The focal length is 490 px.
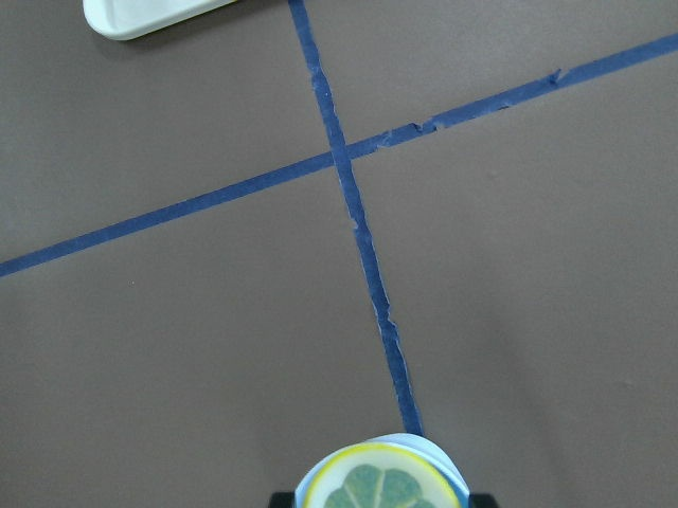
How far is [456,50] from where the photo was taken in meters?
0.30

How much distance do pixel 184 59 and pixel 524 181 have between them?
0.24 meters

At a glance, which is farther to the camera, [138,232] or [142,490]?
[138,232]

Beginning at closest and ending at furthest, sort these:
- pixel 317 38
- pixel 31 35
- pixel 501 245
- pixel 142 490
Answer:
1. pixel 501 245
2. pixel 142 490
3. pixel 317 38
4. pixel 31 35

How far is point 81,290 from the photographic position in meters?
0.32

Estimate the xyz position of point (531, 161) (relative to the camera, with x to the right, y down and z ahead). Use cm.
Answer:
(10.7, -5.1, 27.4)

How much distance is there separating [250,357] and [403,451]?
0.15 m

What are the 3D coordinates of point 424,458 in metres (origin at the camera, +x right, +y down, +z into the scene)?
(0.028, 0.068, 0.161)

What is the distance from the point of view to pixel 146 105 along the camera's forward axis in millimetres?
340

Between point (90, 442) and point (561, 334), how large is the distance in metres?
0.28

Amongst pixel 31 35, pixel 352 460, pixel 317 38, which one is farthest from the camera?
pixel 31 35

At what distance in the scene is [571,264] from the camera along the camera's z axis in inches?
10.21

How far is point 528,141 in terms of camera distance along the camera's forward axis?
27.6 centimetres

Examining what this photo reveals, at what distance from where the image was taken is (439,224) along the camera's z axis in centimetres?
27.9

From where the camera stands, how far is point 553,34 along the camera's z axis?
11.18 inches

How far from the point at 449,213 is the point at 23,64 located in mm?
341

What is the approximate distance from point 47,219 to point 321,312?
210mm

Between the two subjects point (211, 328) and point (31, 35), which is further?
point (31, 35)

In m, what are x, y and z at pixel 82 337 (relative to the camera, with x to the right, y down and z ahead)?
(-0.168, 0.055, 0.318)

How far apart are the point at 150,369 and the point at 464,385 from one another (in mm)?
188

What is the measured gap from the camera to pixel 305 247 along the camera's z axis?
29.4 cm

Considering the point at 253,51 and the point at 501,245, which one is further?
the point at 253,51

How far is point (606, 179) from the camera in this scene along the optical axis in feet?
0.86
